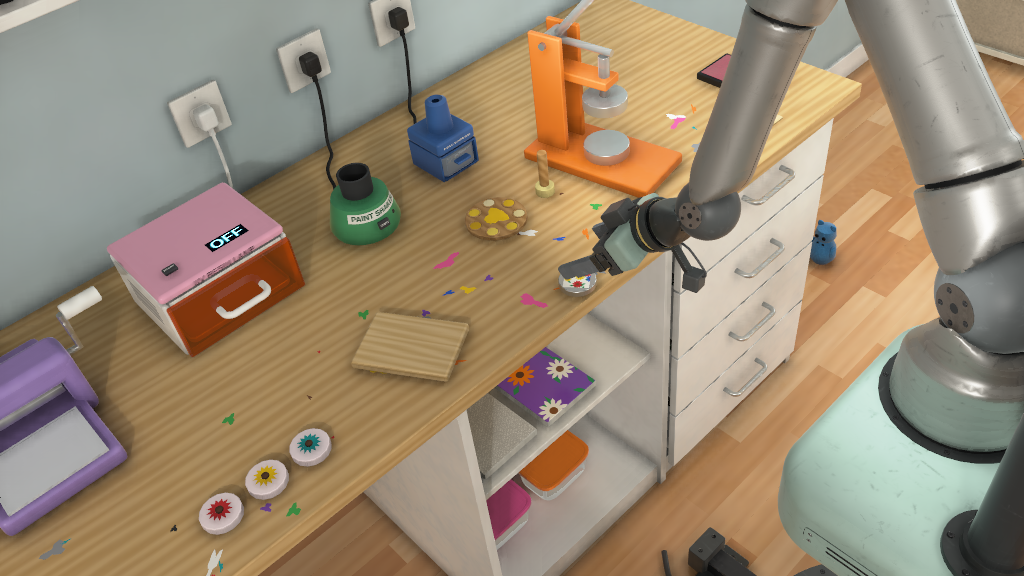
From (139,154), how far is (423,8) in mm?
573

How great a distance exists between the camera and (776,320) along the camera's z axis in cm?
194.3

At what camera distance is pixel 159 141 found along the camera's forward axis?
4.627 ft

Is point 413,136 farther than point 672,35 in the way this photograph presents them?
No

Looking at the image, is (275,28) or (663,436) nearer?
(275,28)

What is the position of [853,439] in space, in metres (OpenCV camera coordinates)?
(0.353, 0.157, 0.937)

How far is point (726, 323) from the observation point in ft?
5.778

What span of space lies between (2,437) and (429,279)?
1.977ft

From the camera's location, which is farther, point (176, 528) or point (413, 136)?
point (413, 136)

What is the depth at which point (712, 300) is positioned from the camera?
5.467 feet

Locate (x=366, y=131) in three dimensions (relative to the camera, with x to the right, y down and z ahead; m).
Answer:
(-0.266, -0.286, 1.657)

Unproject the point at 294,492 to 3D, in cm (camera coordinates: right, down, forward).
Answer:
(-26.5, 24.9, 110.2)

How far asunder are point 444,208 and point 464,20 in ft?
1.530

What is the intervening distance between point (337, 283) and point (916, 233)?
5.698 feet

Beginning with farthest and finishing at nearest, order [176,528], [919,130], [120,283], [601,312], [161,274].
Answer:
[601,312], [120,283], [161,274], [176,528], [919,130]

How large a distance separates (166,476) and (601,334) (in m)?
0.870

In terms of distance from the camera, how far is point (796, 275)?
1.903 meters

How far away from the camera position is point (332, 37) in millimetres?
1544

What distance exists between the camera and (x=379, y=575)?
1873mm

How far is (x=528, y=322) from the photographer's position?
1.268 metres

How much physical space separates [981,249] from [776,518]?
1195 mm

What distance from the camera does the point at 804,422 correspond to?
204.0cm

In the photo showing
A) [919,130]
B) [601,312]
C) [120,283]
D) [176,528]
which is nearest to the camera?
[919,130]
